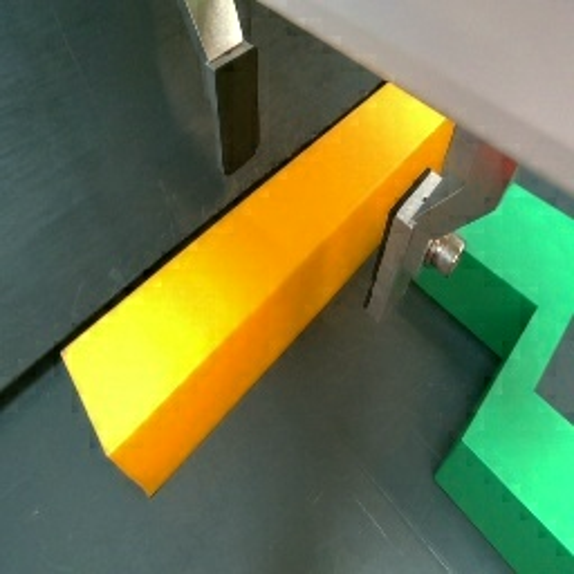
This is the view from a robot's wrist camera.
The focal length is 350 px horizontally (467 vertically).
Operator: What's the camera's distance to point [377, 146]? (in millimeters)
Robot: 167mm
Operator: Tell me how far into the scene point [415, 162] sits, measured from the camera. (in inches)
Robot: 6.8in
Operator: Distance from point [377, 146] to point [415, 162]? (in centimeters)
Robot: 2.2cm
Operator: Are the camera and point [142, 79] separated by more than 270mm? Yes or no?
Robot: no
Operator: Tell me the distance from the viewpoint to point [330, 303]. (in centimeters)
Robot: 17.0cm
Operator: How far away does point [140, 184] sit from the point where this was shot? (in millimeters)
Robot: 170mm
